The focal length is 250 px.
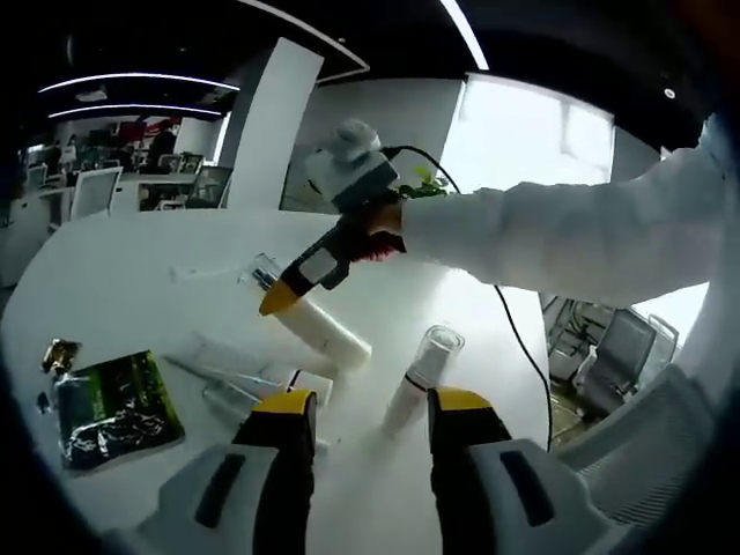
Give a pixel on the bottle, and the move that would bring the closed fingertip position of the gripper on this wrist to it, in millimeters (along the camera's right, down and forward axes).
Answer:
[327,334], offset (-45, 7, 116)

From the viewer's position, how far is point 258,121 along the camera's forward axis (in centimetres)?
210.7

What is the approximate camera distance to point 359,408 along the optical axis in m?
0.22

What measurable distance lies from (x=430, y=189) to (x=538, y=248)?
2.837ft

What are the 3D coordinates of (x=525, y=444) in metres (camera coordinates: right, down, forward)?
(0.049, 0.054, 0.053)

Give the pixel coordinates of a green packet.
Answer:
[116,405]

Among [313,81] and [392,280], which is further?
[313,81]

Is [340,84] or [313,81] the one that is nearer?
[313,81]

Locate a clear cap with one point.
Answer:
[419,376]

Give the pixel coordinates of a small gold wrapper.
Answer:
(58, 353)

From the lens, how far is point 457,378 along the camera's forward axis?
31.0cm

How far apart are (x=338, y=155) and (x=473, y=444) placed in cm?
20.9

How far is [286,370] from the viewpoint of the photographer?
0.21 m

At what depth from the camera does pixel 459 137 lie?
2.23 meters

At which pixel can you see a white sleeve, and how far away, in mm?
[555, 237], 146 mm

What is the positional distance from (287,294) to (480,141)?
8.775ft

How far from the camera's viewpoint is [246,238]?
0.59m

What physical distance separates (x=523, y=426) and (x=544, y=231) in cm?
25.2

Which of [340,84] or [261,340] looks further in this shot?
[340,84]

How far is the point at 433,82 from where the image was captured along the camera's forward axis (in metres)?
2.21

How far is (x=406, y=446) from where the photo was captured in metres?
0.19

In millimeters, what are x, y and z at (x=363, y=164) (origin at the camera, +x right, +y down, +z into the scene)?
(-9, -96, 192)
